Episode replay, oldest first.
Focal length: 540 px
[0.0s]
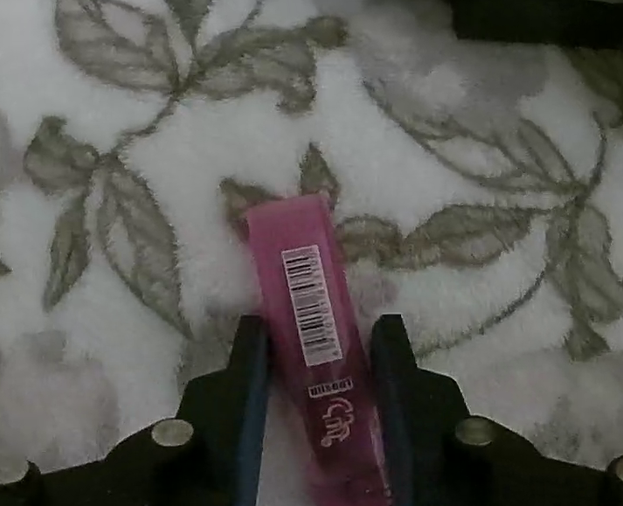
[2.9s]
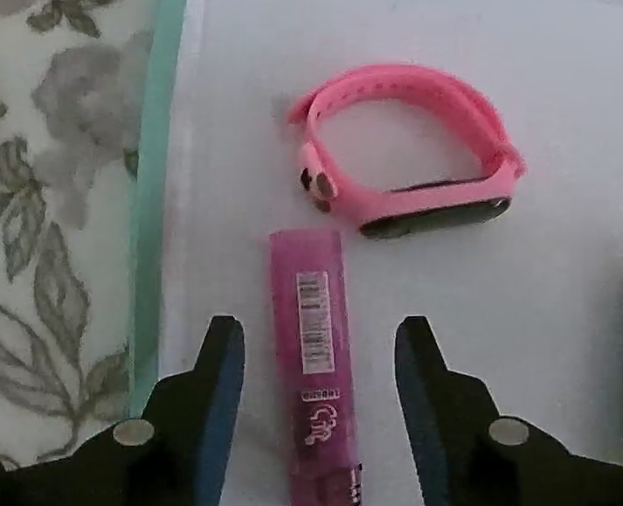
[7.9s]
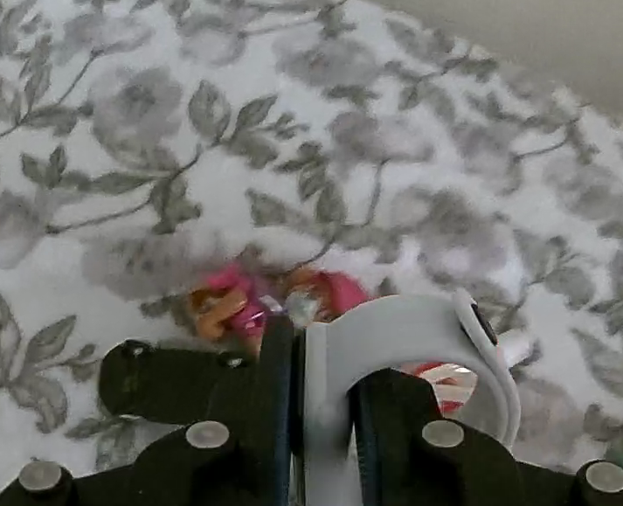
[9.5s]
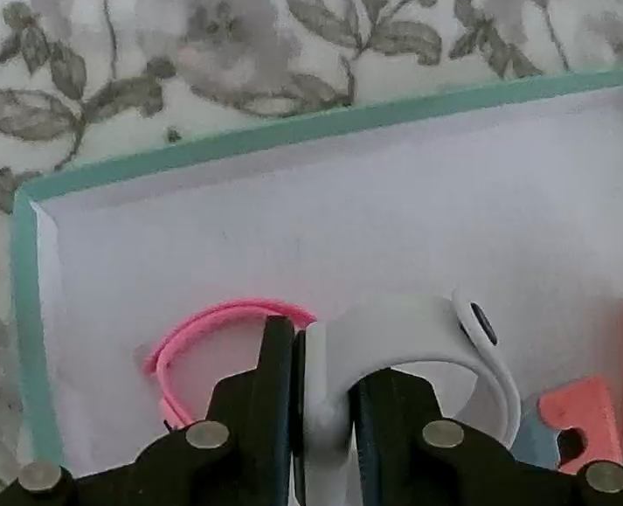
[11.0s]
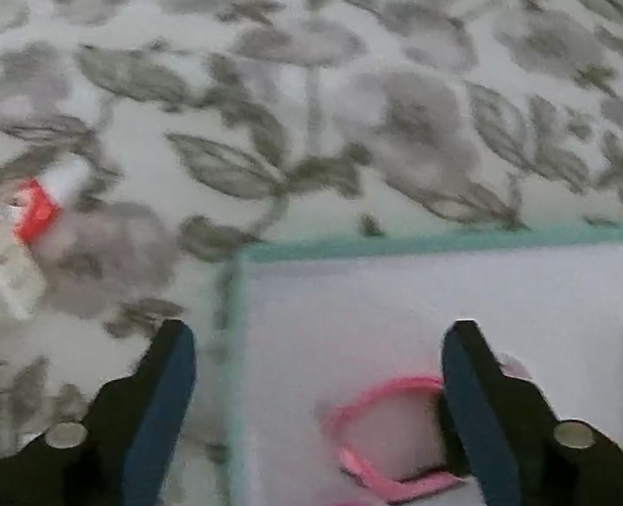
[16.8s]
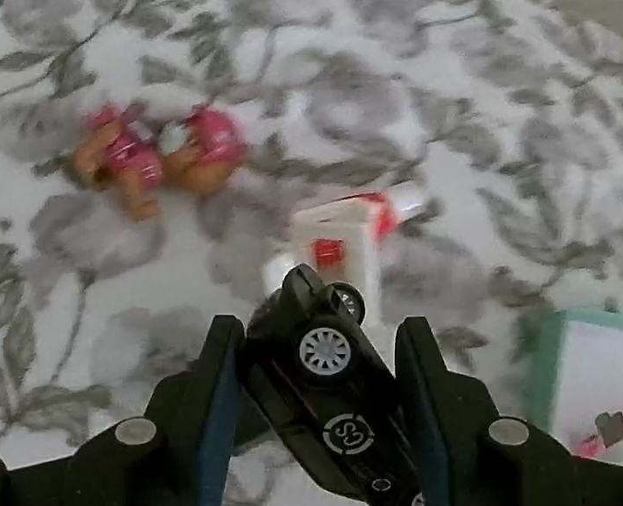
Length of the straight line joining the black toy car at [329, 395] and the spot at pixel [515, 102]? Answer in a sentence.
The Euclidean distance from the black toy car at [329, 395] to the spot at pixel [515, 102] measures 28.7 cm.
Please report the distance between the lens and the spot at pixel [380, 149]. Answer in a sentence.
The spot at pixel [380, 149] is at a depth of 29.4 cm.
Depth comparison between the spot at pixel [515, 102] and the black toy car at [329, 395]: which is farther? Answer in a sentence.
Of the spot at pixel [515, 102] and the black toy car at [329, 395], the one with the larger depth is the spot at pixel [515, 102].
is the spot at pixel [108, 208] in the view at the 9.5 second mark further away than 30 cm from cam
No.
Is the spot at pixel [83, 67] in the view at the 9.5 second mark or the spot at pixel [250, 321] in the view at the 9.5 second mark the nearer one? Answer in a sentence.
Of the spot at pixel [83, 67] in the view at the 9.5 second mark and the spot at pixel [250, 321] in the view at the 9.5 second mark, the one in front from the camera's view is the spot at pixel [250, 321] in the view at the 9.5 second mark.
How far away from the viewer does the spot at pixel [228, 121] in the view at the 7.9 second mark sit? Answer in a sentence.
Measured from the camera, the spot at pixel [228, 121] in the view at the 7.9 second mark is 32.5 cm away.
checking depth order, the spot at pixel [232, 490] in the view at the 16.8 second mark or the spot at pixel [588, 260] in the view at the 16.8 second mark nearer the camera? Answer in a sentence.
Looking at the spot at pixel [232, 490] in the view at the 16.8 second mark and the spot at pixel [588, 260] in the view at the 16.8 second mark, the camera sits closer to the spot at pixel [232, 490] in the view at the 16.8 second mark.
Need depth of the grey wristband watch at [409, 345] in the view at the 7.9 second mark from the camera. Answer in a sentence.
The camera depth at the grey wristband watch at [409, 345] in the view at the 7.9 second mark is 10.1 cm.
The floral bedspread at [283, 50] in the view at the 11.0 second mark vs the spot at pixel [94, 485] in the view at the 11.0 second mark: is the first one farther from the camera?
Yes.
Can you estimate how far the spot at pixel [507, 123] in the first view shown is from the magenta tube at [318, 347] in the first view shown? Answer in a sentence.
The estimated distance from the spot at pixel [507, 123] in the first view shown to the magenta tube at [318, 347] in the first view shown is 7.6 cm.
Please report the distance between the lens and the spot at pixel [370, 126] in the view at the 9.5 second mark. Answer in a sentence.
Seen from the camera, the spot at pixel [370, 126] in the view at the 9.5 second mark lies at a depth of 19.3 cm.
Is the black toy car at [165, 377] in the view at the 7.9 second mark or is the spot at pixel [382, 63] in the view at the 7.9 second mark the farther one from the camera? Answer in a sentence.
Of the black toy car at [165, 377] in the view at the 7.9 second mark and the spot at pixel [382, 63] in the view at the 7.9 second mark, the one farther from the camera is the spot at pixel [382, 63] in the view at the 7.9 second mark.
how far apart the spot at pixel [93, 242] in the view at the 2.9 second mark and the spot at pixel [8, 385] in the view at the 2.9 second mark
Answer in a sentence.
The spot at pixel [8, 385] in the view at the 2.9 second mark lies at a distance from the spot at pixel [93, 242] in the view at the 2.9 second mark of about 5.2 cm.
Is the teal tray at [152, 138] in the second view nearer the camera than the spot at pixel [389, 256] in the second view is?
Yes.
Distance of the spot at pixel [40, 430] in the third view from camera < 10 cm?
No.
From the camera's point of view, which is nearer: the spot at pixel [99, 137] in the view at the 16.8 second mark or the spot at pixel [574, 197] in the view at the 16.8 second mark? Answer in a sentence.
Between the spot at pixel [99, 137] in the view at the 16.8 second mark and the spot at pixel [574, 197] in the view at the 16.8 second mark, the one more in the foreground is the spot at pixel [99, 137] in the view at the 16.8 second mark.
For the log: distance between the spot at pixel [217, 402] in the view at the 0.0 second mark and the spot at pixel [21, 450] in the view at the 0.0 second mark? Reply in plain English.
Straight-line distance, the spot at pixel [217, 402] in the view at the 0.0 second mark to the spot at pixel [21, 450] in the view at the 0.0 second mark: 7.5 cm.
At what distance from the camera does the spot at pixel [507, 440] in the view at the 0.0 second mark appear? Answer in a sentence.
Along the camera's viewing axis, the spot at pixel [507, 440] in the view at the 0.0 second mark is 7.9 cm out.
